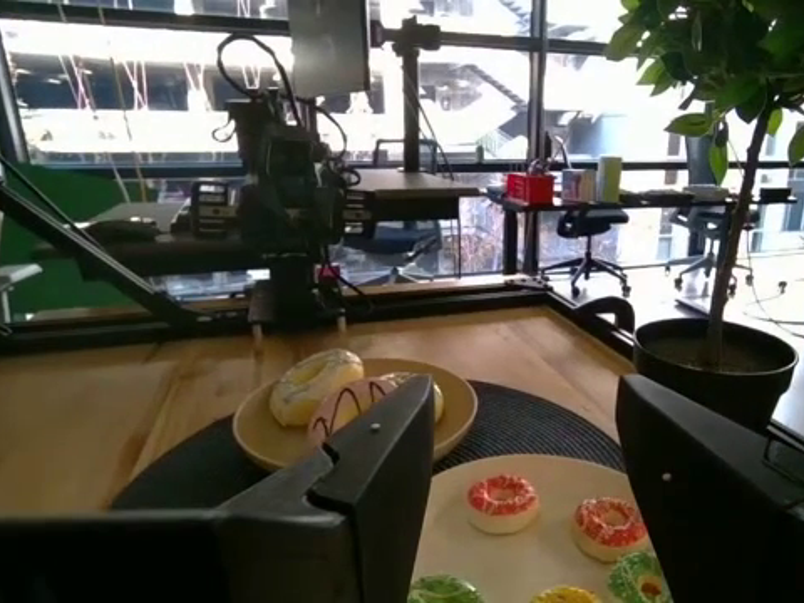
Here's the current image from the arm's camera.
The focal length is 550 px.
left or right from the fingertips to the plate at (270, 443)	left
left/right shift for the green-iced donut at (635, 578)	0.073 m right
Vertical TCP aim correction toward the green-iced donut at (635, 578) (wrist cam)	down
Cam-frame end effector up/down to face the plate at (270, 443)	down
end effector to the green-iced donut at (635, 578) axial	0.127 m
